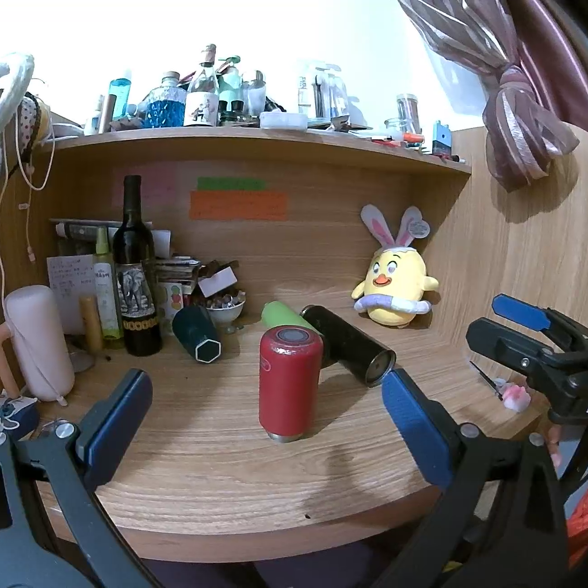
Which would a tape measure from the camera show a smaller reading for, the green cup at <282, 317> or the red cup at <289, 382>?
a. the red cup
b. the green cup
a
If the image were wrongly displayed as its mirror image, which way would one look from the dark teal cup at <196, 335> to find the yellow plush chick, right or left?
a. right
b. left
b
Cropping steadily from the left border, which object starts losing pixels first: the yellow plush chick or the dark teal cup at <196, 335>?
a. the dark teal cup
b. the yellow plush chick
a
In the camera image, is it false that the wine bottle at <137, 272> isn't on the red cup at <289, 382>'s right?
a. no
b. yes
a
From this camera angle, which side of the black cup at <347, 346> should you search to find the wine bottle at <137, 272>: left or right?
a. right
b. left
b
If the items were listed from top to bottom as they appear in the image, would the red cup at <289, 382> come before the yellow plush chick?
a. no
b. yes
a
